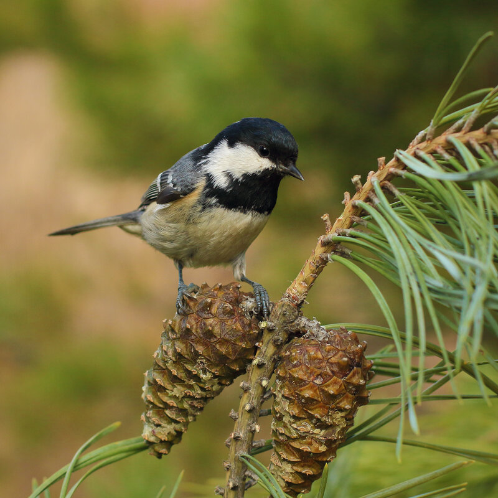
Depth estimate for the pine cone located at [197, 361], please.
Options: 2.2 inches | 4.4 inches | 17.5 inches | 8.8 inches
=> 8.8 inches
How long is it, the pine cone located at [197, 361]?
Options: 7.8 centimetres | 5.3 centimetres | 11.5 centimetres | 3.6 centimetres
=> 5.3 centimetres
